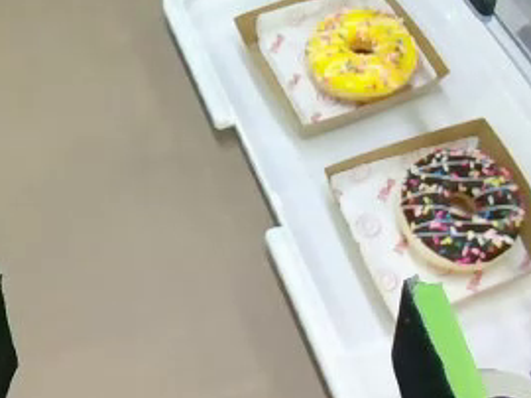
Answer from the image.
<question>If the photo were a map with north at the top, would the yellow donut at pixel [360, 54] be south of the sprinkled donut at pixel [463, 211]?</question>
<answer>no</answer>
<question>A scan reads the image's pixels row by row starting from the bottom. Which does it reach first, the yellow donut at pixel [360, 54] or the sprinkled donut at pixel [463, 211]?</question>
<answer>the sprinkled donut</answer>
<question>Sharing only one half of the picture, right or left, which half would mostly leave out the yellow donut at pixel [360, 54]?</question>
<answer>left</answer>
<question>As a diptych made by cutting this image in two, which panel shows the sprinkled donut at pixel [463, 211], left or right?</question>
<answer>right</answer>
